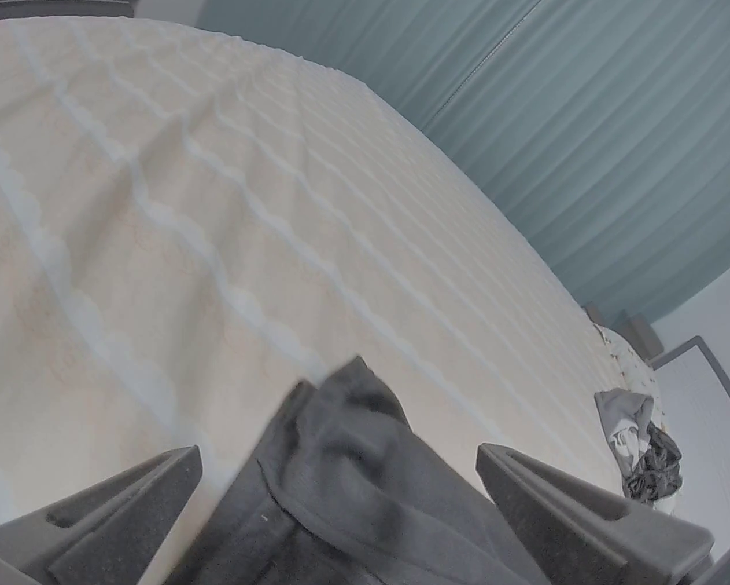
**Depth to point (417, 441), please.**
17.9 centimetres.

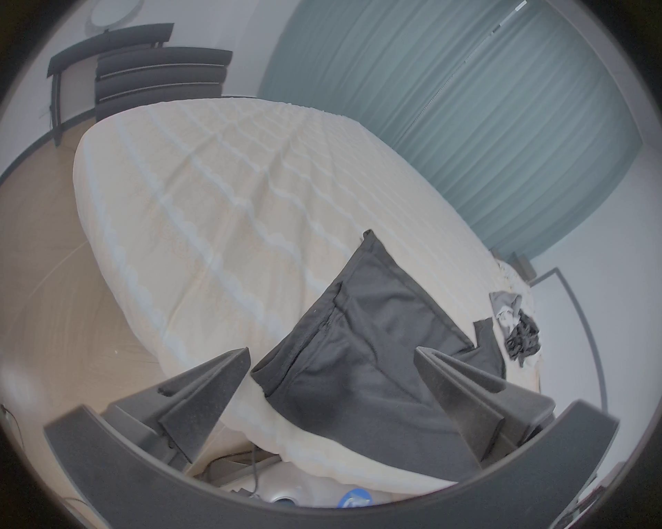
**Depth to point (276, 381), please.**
13.1 centimetres.

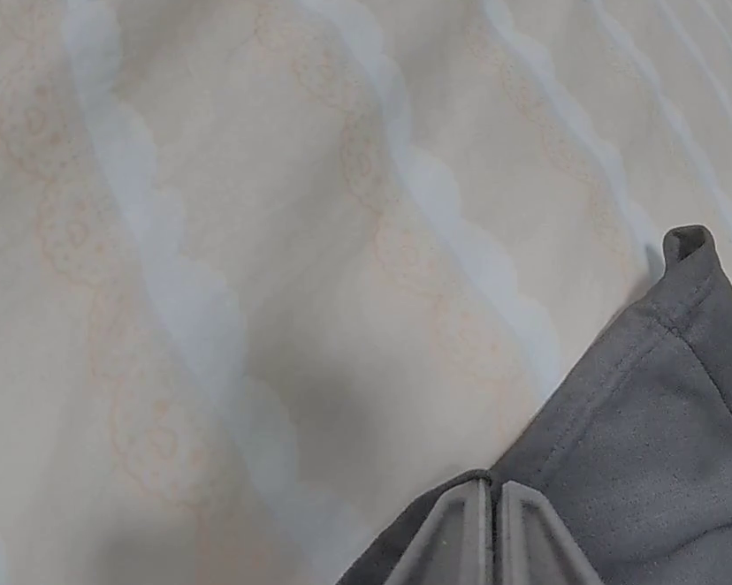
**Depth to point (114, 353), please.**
9.6 centimetres.

